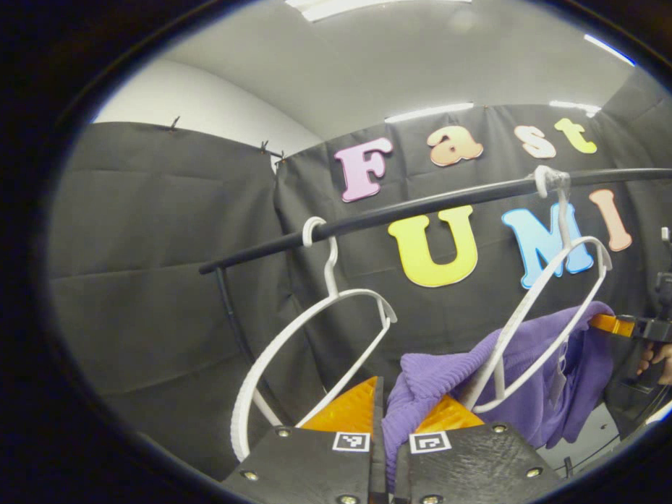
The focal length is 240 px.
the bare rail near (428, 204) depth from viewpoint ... 20.4 centimeters
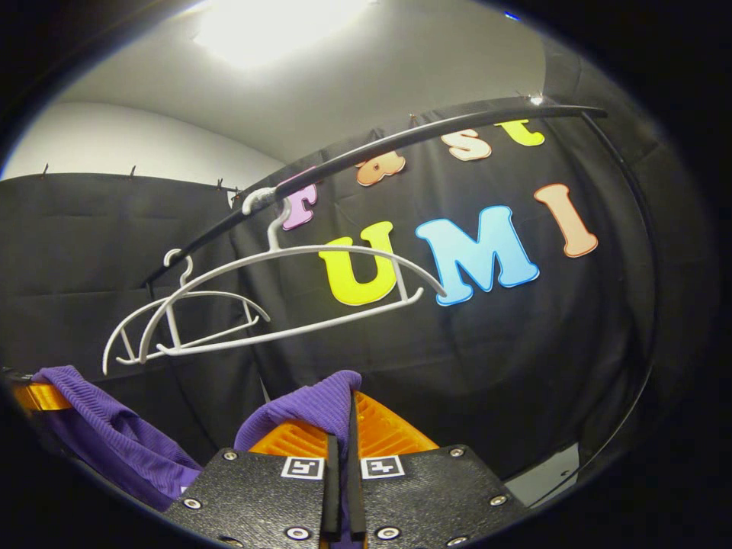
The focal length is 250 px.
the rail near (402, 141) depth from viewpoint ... 20.3 centimeters
